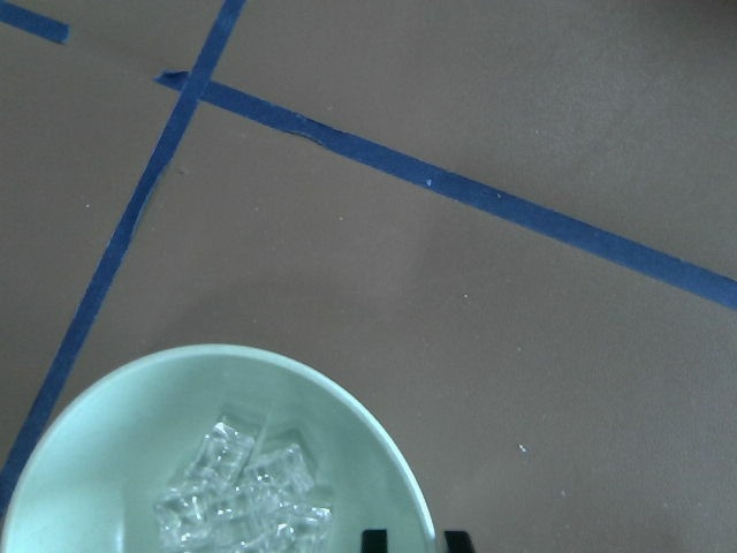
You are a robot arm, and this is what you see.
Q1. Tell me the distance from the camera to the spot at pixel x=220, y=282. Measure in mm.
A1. Around 222mm

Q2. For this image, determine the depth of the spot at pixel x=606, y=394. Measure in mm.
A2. Around 196mm

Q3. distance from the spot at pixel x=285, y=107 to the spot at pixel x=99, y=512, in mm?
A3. Around 171mm

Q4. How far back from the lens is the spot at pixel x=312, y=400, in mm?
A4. Around 199mm

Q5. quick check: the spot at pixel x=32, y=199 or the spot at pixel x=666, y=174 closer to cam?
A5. The spot at pixel x=666, y=174

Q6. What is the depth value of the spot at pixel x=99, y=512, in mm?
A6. Around 187mm

